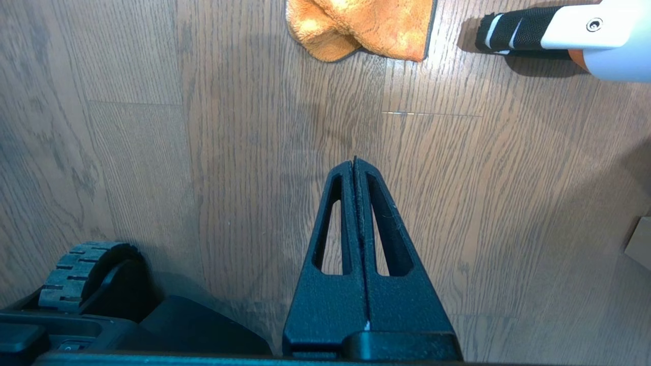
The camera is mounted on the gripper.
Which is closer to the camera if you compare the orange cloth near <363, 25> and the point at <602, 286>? orange cloth near <363, 25>
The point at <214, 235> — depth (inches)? 19.1
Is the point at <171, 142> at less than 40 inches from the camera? Yes.
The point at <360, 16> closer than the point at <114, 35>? Yes.
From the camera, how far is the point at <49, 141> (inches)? 17.5
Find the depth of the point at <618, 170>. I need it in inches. 16.9
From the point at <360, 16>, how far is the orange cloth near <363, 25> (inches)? 0.4
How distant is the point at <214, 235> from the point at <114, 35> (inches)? 11.3
